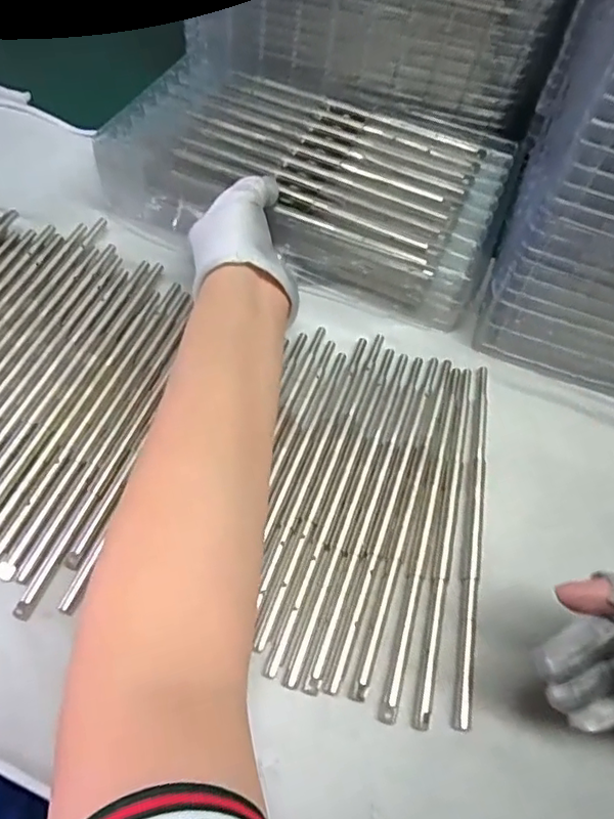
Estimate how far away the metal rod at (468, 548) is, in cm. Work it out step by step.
Opposite edges: (482, 368), (459, 730)
Actual size ~ 20.6 cm
Size in pixels = sqrt((482 - 459)**2 + (730 - 368)**2) = 363 px
Focal length ~ 600 px
Depth = focal length * actual size / size in pixels = 600 * 20.6 / 363 = 34.0 cm
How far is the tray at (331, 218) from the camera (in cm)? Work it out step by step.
Opposite edges: (97, 134), (484, 263)
Actual size ~ 30.6 cm
Size in pixels = sqrt((484 - 97)**2 + (263 - 134)**2) = 408 px
Depth = focal length * actual size / size in pixels = 600 * 30.6 / 408 = 45.0 cm
